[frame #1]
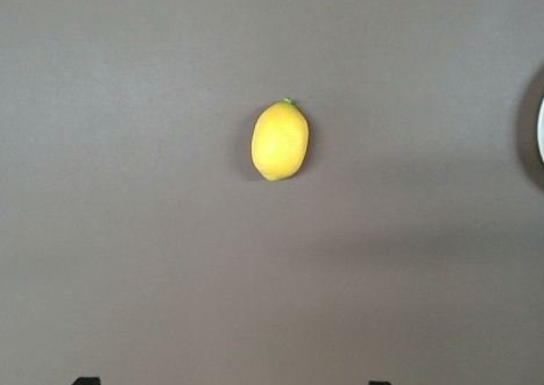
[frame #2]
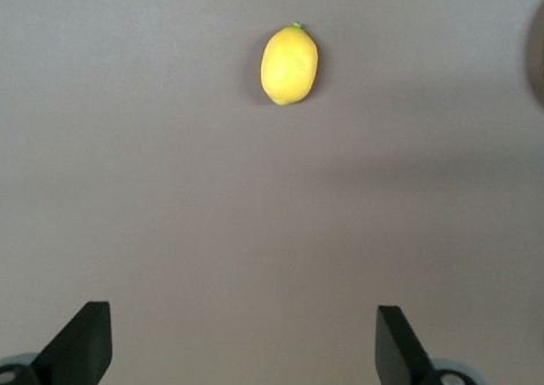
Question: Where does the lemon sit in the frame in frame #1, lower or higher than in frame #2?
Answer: lower

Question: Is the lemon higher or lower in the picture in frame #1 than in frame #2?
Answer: lower

